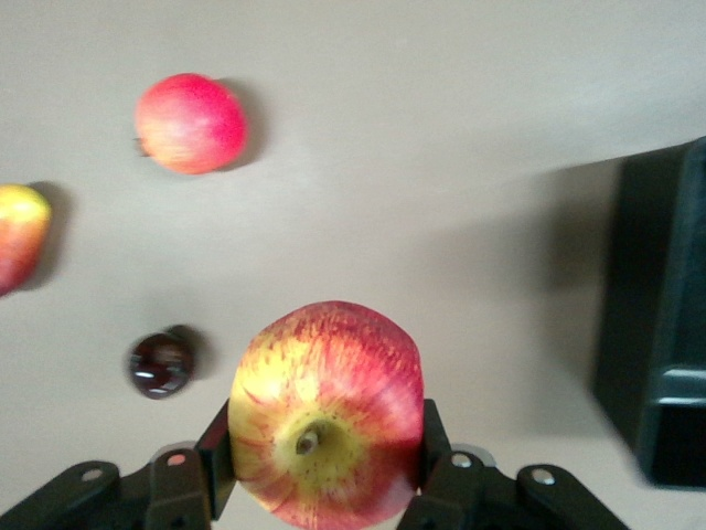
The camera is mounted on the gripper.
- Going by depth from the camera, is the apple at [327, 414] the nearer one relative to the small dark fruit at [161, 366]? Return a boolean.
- true
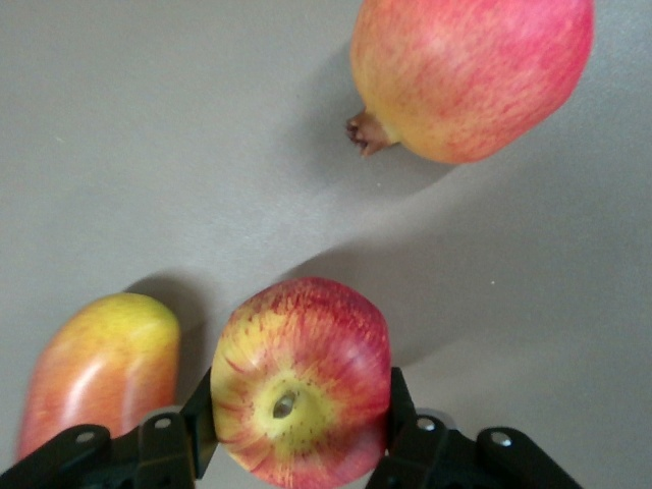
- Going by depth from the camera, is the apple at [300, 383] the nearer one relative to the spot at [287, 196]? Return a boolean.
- true
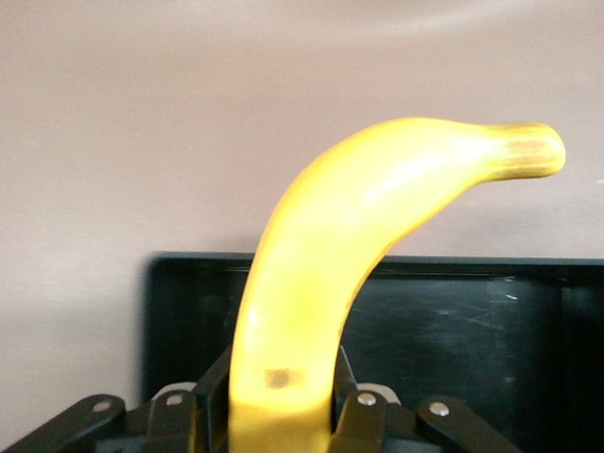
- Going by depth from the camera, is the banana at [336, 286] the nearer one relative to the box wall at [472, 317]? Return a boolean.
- true
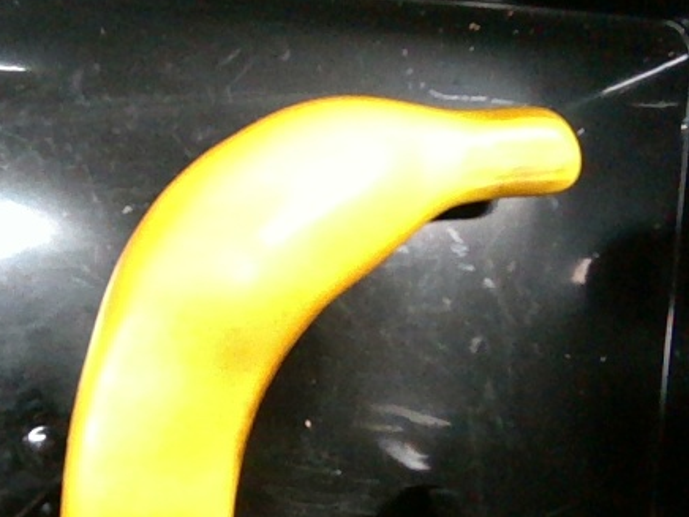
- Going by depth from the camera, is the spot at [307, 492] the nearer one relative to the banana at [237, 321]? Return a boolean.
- false
